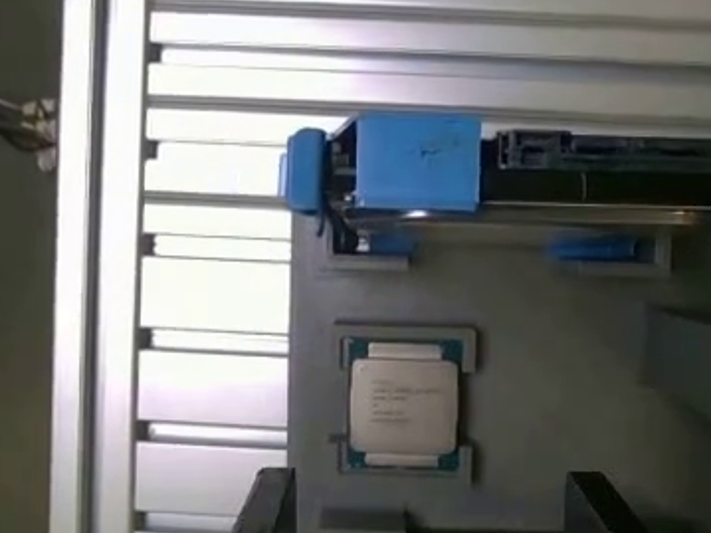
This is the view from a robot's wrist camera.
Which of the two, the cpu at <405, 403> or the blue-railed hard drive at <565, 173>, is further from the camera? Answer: the cpu
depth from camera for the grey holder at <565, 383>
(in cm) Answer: 31.6cm
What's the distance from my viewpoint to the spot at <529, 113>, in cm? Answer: 32.0cm
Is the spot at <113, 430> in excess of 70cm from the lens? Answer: no
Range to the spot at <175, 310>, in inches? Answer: 13.0in
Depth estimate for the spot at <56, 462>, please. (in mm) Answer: 332mm
